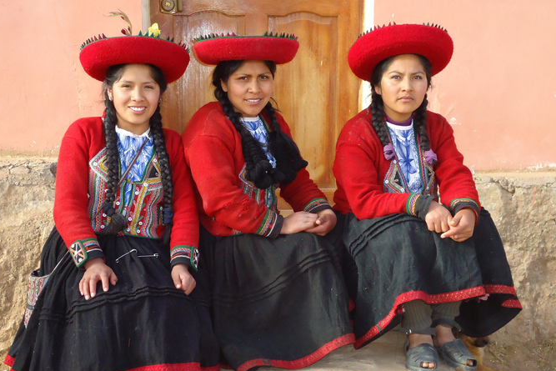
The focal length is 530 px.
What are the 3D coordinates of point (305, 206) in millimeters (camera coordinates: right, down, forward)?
(140, 106, 2723)

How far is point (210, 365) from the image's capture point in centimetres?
225

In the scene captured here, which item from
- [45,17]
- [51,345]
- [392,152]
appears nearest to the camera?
[51,345]

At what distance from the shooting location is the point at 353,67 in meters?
2.70

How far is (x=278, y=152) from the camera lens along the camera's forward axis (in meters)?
2.61

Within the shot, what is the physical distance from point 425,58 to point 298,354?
151cm

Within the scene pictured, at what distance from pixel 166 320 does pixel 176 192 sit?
64 centimetres

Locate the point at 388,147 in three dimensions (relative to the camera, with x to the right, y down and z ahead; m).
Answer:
(0.53, -0.18, 2.56)

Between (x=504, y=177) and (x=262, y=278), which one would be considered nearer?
(x=262, y=278)

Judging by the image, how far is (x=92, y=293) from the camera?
2.08 meters

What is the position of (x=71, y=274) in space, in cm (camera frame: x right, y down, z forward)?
(-86, 37, 220)

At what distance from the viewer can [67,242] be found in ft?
7.12

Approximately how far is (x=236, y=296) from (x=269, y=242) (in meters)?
0.29

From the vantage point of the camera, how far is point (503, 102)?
339 cm

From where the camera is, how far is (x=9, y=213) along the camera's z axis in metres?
2.96

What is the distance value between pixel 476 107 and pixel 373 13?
88 centimetres

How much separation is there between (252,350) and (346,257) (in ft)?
2.05

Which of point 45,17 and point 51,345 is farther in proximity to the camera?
point 45,17

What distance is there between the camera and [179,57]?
2.48m

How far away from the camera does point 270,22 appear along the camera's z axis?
3500mm

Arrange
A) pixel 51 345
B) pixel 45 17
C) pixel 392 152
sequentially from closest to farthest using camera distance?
pixel 51 345 → pixel 392 152 → pixel 45 17

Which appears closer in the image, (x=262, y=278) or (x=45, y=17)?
(x=262, y=278)

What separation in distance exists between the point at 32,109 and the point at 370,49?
205 centimetres
